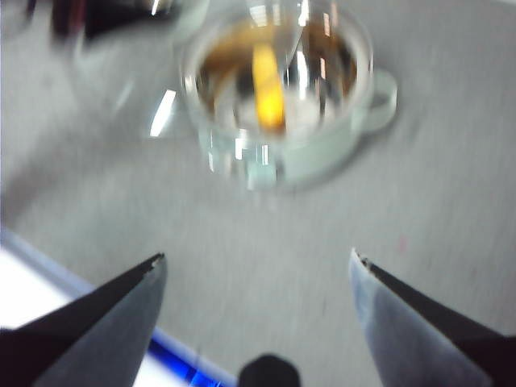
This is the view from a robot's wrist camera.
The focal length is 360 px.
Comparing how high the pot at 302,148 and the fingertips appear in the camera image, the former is higher.
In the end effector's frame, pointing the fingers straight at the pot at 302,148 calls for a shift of 45 millimeters right and 32 millimeters down.
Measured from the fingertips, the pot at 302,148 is 297 millimeters away.
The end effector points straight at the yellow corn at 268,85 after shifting 6 millimeters right and 29 millimeters up.
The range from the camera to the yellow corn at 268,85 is 499 millimeters.
